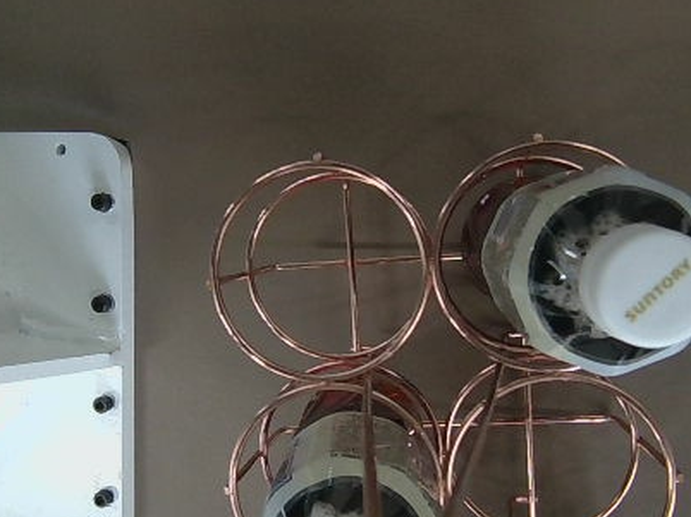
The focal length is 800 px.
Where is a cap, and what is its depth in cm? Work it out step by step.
Position in the image: (647, 273)
Edges: (629, 341), (667, 229)
Apparent size = sqrt((667 - 629)**2 + (341 - 229)**2) = 118 px
Physical size ~ 3.3 cm
Depth = focal length * physical size / apparent size = 800 * 3.3 / 118 = 22.4 cm
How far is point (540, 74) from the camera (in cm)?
40.2
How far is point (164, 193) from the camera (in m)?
0.469
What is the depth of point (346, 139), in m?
0.434
